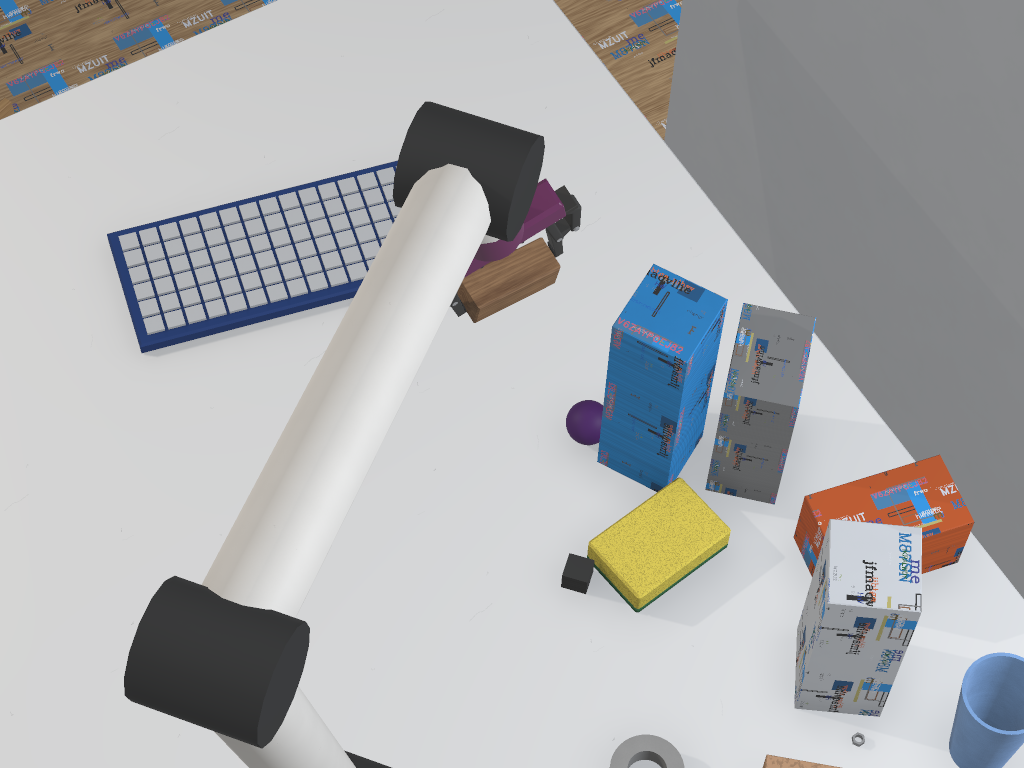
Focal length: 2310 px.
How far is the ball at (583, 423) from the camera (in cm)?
198.8
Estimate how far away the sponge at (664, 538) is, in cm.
199.8
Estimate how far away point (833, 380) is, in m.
2.08
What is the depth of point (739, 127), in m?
2.73
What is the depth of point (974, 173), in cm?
229.4
